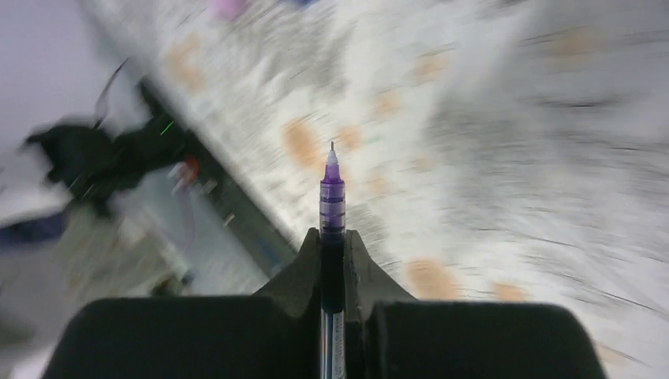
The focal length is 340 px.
the spot at pixel (x=559, y=300) depth value - 17 cm
closer: the spot at pixel (x=461, y=156) or the spot at pixel (x=328, y=84) - The spot at pixel (x=461, y=156)
the spot at pixel (x=536, y=34) z distance from camera - 14 cm
